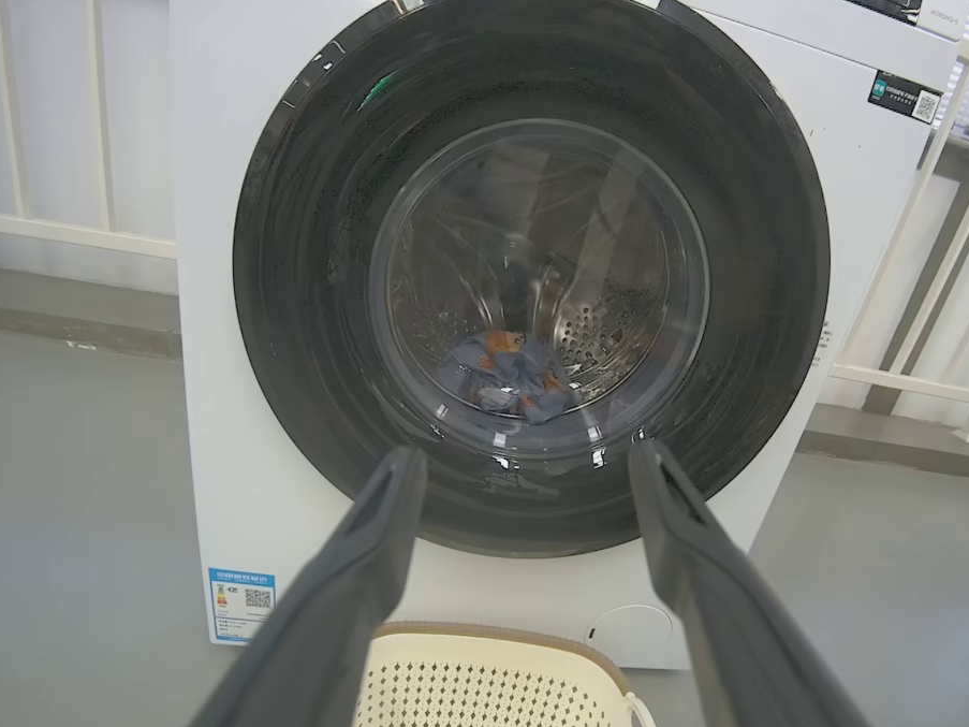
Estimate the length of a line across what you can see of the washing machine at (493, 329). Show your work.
Real size ~ 56.5 cm
Opposite edges: (182, 329), (845, 329)
Apparent size = 845 - 182 = 663 px
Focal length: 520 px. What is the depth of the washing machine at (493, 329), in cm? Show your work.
Depth = focal length * real size / apparent size = 520 * 56.5 / 663 = 44.3 cm
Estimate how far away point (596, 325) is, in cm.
49.5
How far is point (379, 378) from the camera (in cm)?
44.3
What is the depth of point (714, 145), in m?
0.374
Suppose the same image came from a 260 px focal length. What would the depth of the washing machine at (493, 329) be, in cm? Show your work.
Depth = focal length * real size / apparent size = 260 * 56.5 / 663 = 22.2 cm
